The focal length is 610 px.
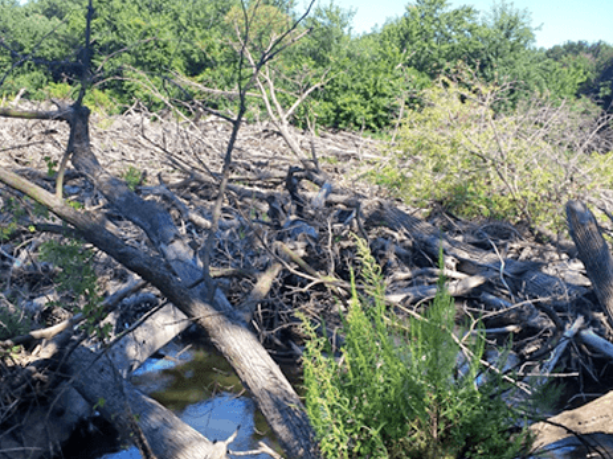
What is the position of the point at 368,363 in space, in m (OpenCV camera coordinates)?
(0.28, 0.61, 2.86)

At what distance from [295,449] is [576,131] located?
29.0ft

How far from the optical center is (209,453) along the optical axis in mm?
3785

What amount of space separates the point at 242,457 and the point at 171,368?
7.26ft

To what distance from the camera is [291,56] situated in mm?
15212

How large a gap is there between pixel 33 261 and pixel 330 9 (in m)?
12.3

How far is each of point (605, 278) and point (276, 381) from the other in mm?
3338

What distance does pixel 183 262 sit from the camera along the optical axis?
211 inches

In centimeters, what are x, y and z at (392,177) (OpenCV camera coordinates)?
(124, -75, 899)

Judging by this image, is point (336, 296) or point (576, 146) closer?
point (336, 296)

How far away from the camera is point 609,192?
28.5 ft

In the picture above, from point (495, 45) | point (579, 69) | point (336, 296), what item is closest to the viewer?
point (336, 296)

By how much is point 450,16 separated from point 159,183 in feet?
35.5

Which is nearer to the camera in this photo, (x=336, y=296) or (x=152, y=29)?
(x=336, y=296)

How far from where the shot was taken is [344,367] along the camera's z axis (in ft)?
10.5

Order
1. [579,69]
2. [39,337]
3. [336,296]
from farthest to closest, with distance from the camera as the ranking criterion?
[579,69], [336,296], [39,337]

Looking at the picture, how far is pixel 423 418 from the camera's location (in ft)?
8.69

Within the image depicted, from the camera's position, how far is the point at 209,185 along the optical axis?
926 centimetres

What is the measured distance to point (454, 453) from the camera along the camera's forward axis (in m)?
2.72

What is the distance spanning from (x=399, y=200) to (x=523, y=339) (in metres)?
3.29

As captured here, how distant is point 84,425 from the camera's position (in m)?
5.57

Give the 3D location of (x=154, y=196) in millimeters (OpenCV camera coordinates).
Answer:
(-2135, -464, 8486)

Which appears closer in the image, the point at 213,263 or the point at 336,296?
the point at 336,296
